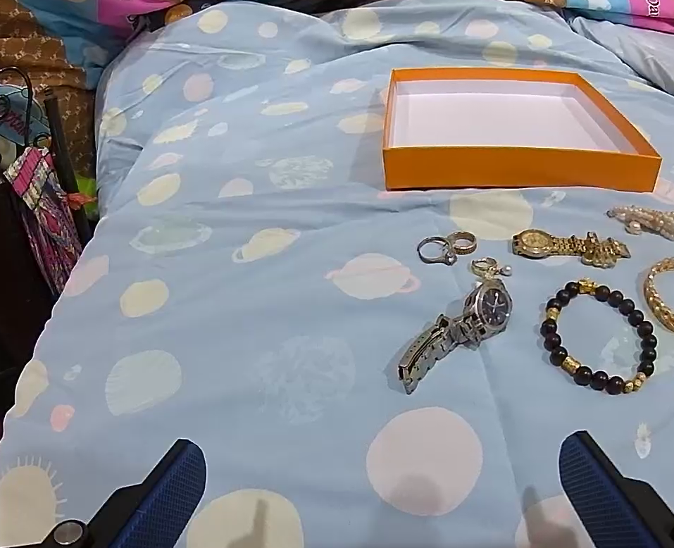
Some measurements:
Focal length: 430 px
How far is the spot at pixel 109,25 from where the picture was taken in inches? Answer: 21.5
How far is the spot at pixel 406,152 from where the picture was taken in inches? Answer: 11.0
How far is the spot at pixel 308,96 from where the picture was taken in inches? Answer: 18.5
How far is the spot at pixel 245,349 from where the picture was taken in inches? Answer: 8.6
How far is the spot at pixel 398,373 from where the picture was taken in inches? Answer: 7.4
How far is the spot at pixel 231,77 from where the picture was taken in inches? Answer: 23.2
